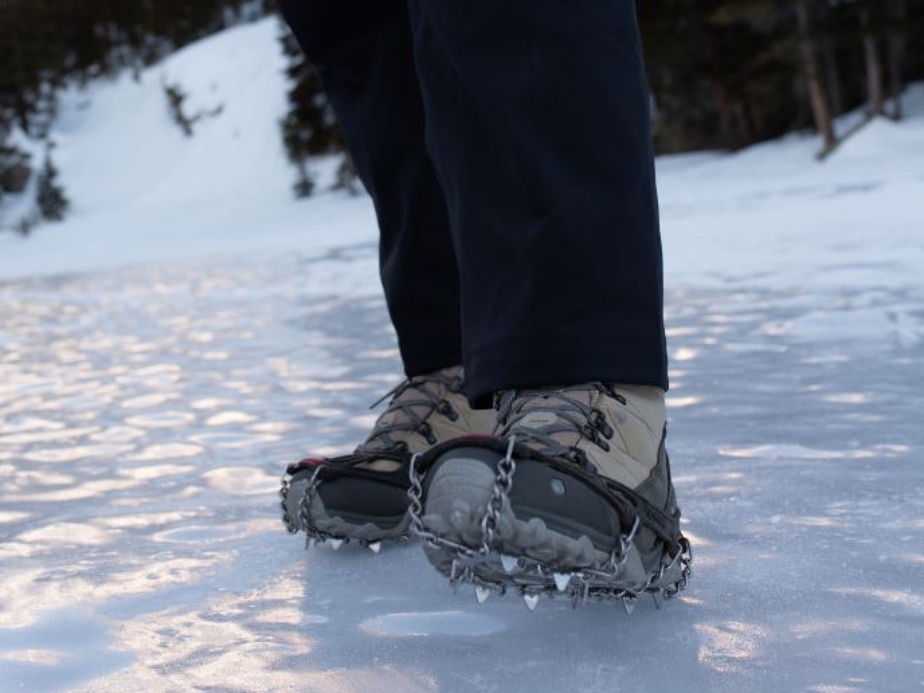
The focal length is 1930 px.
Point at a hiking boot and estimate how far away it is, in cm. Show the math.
Position in the image: (560, 498)
Edges: (417, 511), (672, 489)
Size in pixels = √((672 − 417)² + (511 − 489)²) = 256 px
Real size ≈ 19.2 cm
Depth = focal length × real size / size in pixels = 1930 × 19.2 / 256 = 144.8 cm
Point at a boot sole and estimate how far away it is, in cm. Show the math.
Position in the image: (531, 544)
Edges: (422, 509), (677, 590)
Size in pixels = √((677 − 422)² + (590 − 509)²) = 268 px
Real size ≈ 19.8 cm
Depth = focal length × real size / size in pixels = 1930 × 19.8 / 268 = 142.6 cm
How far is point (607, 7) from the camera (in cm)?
165.5
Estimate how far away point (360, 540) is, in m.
1.858
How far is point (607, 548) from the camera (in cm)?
143.9
